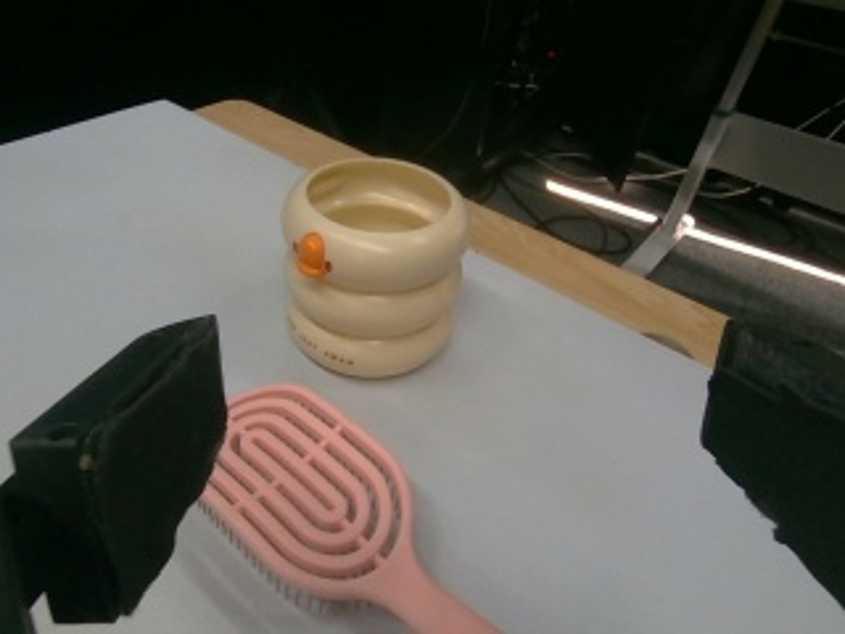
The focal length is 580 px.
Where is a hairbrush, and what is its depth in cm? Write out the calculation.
Location: (307, 492)
Edges: (292, 588), (404, 476)
Span in the image = sqrt((404 - 292)^2 + (588 - 476)^2) = 158 px
True span: about 6.4 cm
Distance = focal length * true span / span in the image = 580 * 6.4 / 158 = 23.5 cm
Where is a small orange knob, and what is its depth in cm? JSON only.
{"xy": [315, 265], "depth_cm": 28.2}
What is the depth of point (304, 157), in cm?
58.0
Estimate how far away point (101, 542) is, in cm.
6.3
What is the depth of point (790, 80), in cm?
150.8
